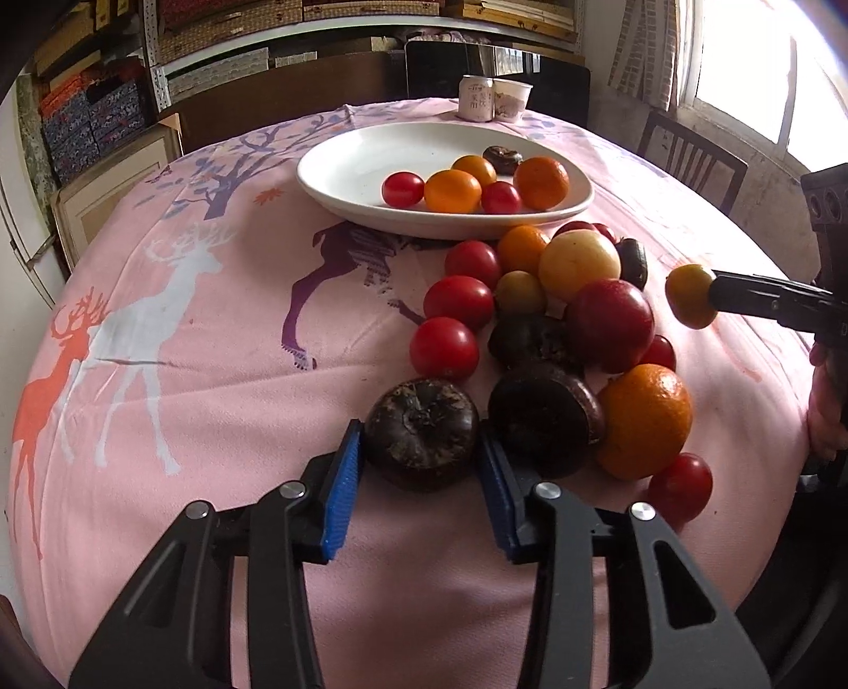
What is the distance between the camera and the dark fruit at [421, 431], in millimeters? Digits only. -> 106
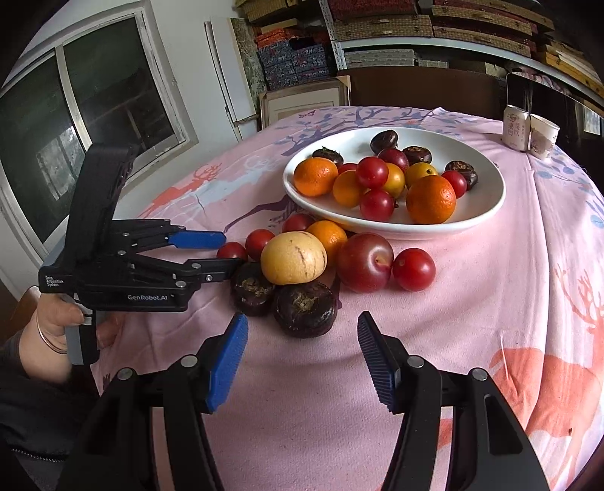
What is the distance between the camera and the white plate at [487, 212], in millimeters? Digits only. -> 139
